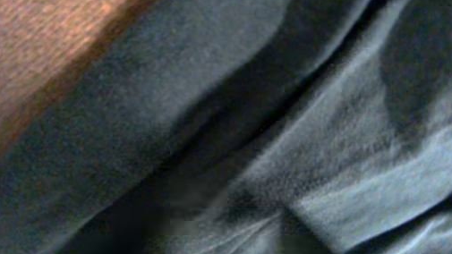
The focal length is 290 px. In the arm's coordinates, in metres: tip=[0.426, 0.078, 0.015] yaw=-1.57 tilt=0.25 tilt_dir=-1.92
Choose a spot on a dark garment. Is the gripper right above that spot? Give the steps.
Dark garment: pixel (277, 137)
Spot straight below the gripper: (217, 192)
Error right in the image ≈ 0.023 m
Error up in the image ≈ 0.019 m
Image right, in the arm's axes = (cos(yaw), sin(yaw)) = (cos(-1.57), sin(-1.57)) = (0.001, -1.000)
Image up, in the arm's axes = (-sin(yaw), cos(yaw)) = (1.000, 0.001)
Move = error right × image right + error up × image up = 0.023 × (0.001, -1.000) + 0.019 × (1.000, 0.001) = (0.019, -0.023) m
Goal = tip + move = (0.426, 0.078) + (0.019, -0.023) = (0.445, 0.055) m
Distance to move = √(0.019² + (-0.023)²) = 0.030 m
Lined up (within 0.02 m)? 0.030 ≥ 0.02, so no
